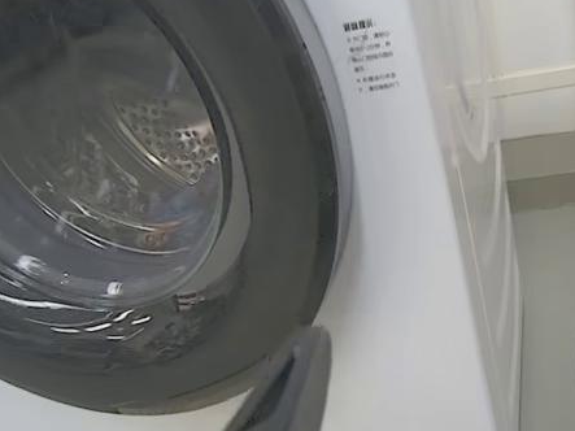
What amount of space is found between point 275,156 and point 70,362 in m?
0.292

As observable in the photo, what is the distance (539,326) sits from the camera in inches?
33.35

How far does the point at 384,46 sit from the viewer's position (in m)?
0.409

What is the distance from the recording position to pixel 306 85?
39.3 cm

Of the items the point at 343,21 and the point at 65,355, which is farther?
the point at 65,355

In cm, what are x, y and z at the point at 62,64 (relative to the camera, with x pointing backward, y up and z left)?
(-55.7, 11.9, 17.2)

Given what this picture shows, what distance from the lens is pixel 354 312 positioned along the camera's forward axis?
0.512 m

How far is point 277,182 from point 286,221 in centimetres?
2.8

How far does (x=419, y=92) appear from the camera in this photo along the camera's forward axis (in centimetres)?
41.5

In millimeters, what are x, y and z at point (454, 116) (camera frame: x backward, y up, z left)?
(-483, 77, -129)

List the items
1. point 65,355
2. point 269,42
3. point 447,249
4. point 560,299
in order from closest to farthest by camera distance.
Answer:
1. point 269,42
2. point 447,249
3. point 65,355
4. point 560,299

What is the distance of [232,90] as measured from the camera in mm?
416

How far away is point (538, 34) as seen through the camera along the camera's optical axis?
3.750 ft

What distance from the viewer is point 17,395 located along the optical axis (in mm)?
687

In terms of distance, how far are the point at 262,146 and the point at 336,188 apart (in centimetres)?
5.4

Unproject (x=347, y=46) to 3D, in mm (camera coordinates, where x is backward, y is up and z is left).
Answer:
(-417, 109, -39)

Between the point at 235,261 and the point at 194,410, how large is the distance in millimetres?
208

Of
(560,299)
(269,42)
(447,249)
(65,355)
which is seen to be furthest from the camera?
(560,299)

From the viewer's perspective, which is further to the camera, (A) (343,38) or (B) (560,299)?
(B) (560,299)

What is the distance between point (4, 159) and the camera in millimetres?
626

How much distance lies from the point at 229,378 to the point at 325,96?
0.247 metres

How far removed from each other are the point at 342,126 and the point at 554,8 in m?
0.885

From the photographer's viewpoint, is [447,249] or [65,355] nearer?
[447,249]
